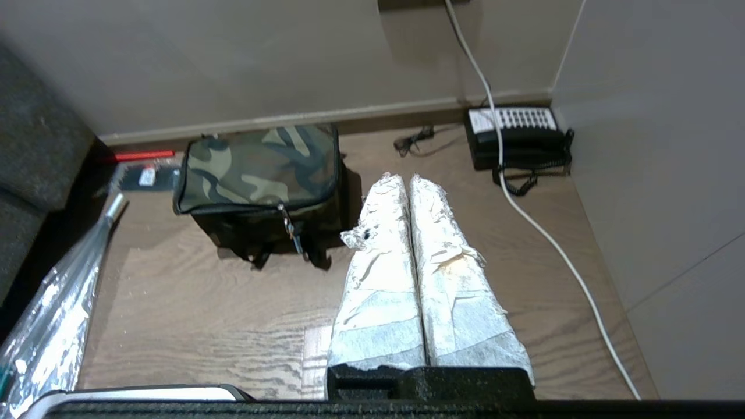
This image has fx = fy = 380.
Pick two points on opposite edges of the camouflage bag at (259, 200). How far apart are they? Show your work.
Real size ≈ 28.6 cm
Opposite edges: (258, 131), (261, 266)
Size in pixels = sqrt((261 - 258)^2 + (266 - 131)^2) = 135 px
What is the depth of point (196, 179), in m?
0.73
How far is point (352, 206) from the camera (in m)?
0.87
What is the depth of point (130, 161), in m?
1.00
